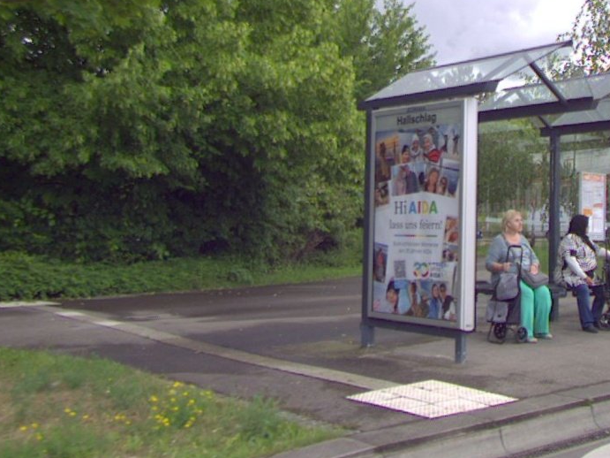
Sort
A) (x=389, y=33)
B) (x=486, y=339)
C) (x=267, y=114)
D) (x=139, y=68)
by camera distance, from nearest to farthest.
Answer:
(x=486, y=339)
(x=139, y=68)
(x=267, y=114)
(x=389, y=33)

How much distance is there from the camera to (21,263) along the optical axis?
48.0 feet

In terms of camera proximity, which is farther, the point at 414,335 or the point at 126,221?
the point at 126,221

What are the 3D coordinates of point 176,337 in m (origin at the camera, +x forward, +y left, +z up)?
(9.50, 1.36, -1.11)

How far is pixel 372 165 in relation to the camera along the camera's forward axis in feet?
28.6

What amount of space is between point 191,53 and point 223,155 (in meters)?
2.24

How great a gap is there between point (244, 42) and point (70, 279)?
16.8 ft

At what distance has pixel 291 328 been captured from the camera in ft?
33.0

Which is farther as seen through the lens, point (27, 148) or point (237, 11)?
point (237, 11)

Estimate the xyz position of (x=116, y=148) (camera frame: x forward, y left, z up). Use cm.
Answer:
(1499, 316, 132)

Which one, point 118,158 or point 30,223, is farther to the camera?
point 30,223

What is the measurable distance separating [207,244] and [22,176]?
20.4 ft

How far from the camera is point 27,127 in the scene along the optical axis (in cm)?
1500

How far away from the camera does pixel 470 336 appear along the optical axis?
9.20 m

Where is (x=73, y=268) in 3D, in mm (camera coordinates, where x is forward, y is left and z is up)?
(15359, 3945, -645)

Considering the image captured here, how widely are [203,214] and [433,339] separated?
35.1ft

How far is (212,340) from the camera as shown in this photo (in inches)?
362

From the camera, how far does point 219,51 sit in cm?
1568

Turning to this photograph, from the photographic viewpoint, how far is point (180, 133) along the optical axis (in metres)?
15.8

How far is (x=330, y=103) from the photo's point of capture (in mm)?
17125

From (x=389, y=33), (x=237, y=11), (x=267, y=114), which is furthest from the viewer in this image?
(x=389, y=33)

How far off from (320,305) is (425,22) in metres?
20.6

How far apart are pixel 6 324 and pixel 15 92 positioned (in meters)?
5.58
